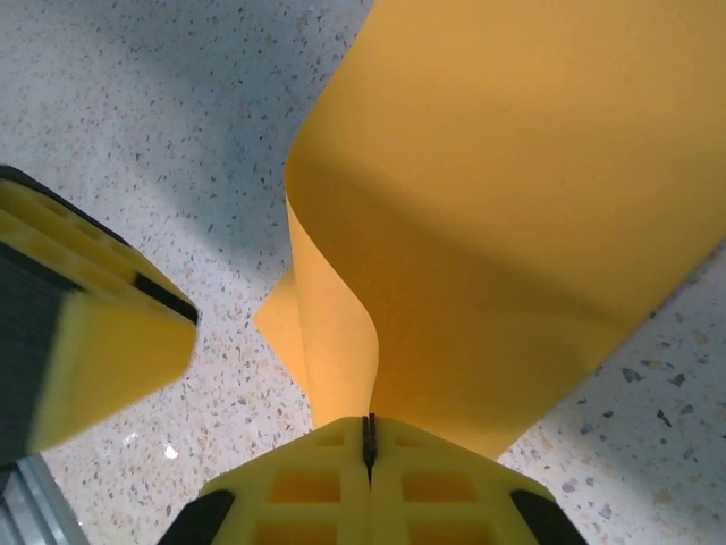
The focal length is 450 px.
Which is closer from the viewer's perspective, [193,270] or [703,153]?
[703,153]

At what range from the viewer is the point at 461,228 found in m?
0.135

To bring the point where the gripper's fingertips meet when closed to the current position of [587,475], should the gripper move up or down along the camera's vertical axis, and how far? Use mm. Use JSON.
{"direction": "down", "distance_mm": 18}

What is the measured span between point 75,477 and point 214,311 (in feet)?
0.488

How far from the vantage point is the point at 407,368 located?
0.465 ft

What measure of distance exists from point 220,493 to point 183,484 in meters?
0.164

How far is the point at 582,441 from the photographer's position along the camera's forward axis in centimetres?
11.8

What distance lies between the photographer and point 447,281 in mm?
137

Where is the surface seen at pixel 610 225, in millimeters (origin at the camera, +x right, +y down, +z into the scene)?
(64, -14, 115)

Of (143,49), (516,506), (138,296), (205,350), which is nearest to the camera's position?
(516,506)

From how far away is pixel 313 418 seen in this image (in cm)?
15.9

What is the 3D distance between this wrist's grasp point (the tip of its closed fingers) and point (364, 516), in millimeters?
36

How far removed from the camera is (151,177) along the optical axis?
225 mm

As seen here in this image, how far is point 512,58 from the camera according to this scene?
0.427 feet

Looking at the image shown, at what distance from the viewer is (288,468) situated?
70 millimetres

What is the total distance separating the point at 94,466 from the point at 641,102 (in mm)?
292

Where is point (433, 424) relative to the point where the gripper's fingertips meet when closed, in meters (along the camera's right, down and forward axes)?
(0.020, 0.011, 0.044)

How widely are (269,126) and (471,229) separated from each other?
0.099 m

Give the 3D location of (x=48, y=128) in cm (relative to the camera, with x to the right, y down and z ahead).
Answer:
(-20.7, -9.7, 28.8)

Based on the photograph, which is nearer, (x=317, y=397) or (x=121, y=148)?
(x=317, y=397)

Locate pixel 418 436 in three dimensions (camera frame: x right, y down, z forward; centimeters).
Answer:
(1.0, 2.9, 8.0)

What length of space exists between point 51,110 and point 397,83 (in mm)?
259

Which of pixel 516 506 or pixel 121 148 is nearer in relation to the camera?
pixel 516 506

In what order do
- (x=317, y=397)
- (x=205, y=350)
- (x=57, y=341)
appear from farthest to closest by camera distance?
(x=205, y=350), (x=317, y=397), (x=57, y=341)

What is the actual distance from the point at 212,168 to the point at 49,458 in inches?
8.25

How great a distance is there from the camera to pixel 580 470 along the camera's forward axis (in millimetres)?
117

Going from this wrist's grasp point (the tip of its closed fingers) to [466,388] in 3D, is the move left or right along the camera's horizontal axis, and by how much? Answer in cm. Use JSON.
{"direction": "right", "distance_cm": 2.9}
